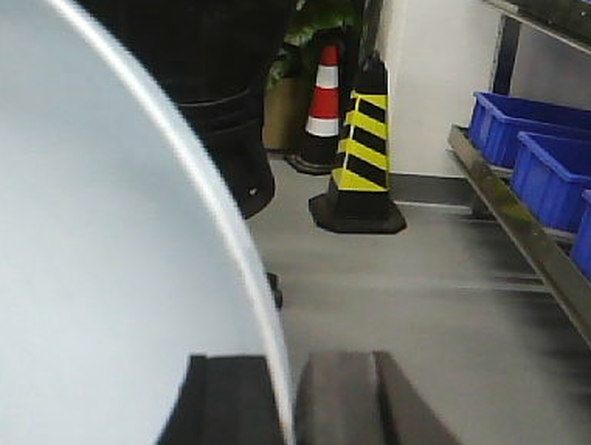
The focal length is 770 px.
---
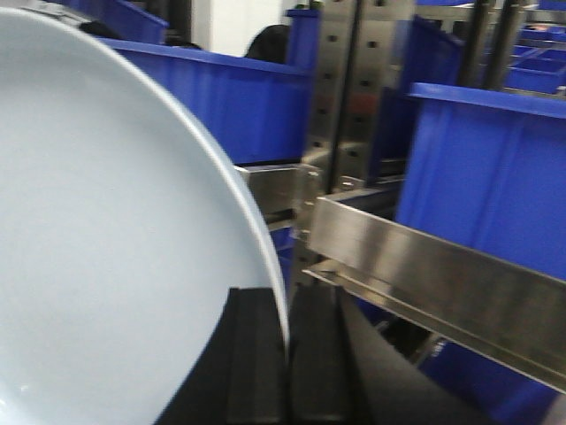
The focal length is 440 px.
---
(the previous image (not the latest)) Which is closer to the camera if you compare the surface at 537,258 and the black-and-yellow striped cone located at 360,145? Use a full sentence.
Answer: Looking at the surface at 537,258 and the black-and-yellow striped cone located at 360,145, the camera sits closer to the surface at 537,258.
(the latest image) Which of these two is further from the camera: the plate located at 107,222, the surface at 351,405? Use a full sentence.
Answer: Between the plate located at 107,222 and the surface at 351,405, the object deeper in the scene is the plate located at 107,222.
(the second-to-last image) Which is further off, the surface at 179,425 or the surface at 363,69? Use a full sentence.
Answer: Looking at the surface at 179,425 and the surface at 363,69, the one further back is the surface at 363,69.
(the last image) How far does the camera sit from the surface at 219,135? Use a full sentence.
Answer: The estimated depth of the surface at 219,135 from the camera is 0.68 meters.
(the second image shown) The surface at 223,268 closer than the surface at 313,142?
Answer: yes
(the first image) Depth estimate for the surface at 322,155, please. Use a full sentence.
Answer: The range from the camera to the surface at 322,155 is 3.19 meters.
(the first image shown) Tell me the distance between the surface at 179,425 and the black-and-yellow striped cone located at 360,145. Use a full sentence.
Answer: Measured point to point, the surface at 179,425 and the black-and-yellow striped cone located at 360,145 are 2.56 meters apart.
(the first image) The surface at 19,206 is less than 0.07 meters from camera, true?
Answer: no
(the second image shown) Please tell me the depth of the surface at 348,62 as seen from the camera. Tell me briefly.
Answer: The surface at 348,62 is at a depth of 0.59 meters.
